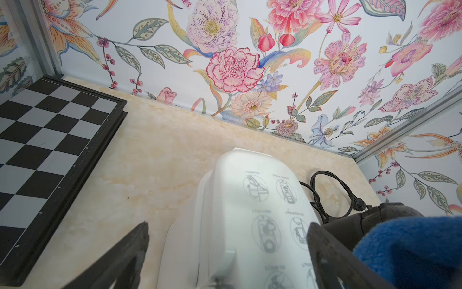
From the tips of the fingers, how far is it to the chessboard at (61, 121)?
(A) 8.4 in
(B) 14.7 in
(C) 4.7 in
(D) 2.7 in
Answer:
B
